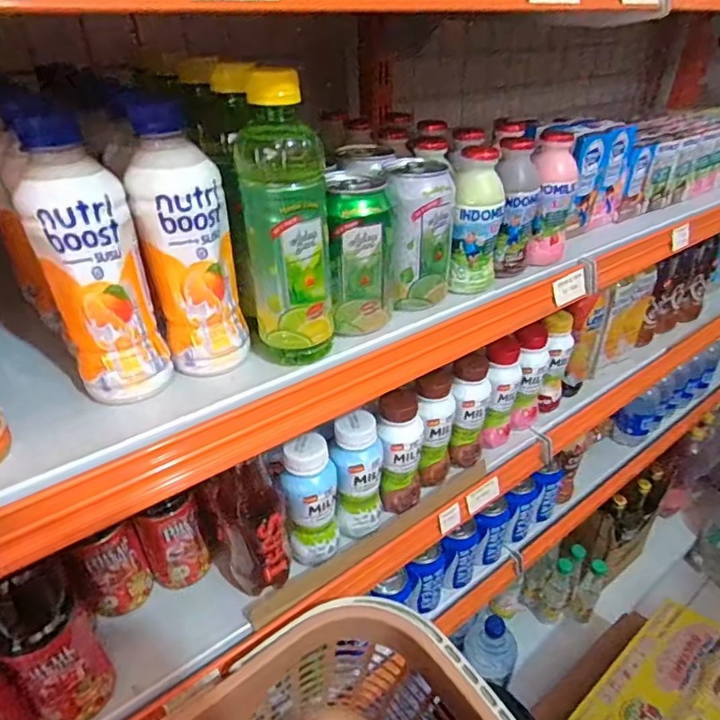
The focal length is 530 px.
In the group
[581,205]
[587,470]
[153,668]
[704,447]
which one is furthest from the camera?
[704,447]

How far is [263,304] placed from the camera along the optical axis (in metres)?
0.376

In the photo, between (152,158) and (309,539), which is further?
(309,539)

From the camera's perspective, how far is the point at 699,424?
4.202ft

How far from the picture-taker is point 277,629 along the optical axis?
491mm

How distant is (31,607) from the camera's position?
374 mm

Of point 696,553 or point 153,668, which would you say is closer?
point 153,668

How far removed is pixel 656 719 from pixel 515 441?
1.627ft

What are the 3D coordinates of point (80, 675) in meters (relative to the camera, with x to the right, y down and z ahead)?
(-0.211, 0.239, 0.406)

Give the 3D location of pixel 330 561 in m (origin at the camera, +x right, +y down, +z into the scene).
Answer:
(-0.030, 0.210, 0.549)

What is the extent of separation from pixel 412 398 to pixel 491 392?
0.404 feet

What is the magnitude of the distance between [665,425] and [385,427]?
30.38 inches

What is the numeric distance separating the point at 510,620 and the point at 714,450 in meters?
0.635

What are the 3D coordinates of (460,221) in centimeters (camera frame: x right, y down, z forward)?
(8.6, -11.7, 45.4)

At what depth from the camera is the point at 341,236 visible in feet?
1.254

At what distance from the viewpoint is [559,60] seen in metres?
0.982

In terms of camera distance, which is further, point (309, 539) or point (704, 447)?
point (704, 447)

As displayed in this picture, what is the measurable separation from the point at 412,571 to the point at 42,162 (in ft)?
1.995

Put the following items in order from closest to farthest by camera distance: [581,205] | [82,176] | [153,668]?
[82,176] → [153,668] → [581,205]

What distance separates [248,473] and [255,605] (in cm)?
14.8

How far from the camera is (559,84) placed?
3.349 ft

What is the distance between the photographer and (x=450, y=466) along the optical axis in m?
0.637

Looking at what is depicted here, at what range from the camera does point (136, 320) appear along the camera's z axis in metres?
0.342
